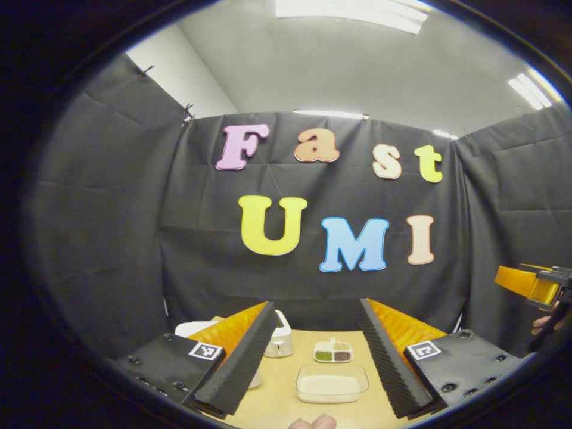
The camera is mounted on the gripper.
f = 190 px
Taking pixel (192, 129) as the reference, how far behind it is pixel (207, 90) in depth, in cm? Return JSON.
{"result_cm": 76.0}
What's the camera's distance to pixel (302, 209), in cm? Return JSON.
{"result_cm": 102.8}
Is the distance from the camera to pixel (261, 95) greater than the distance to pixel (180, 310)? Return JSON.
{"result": true}
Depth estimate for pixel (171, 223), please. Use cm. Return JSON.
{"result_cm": 107.3}
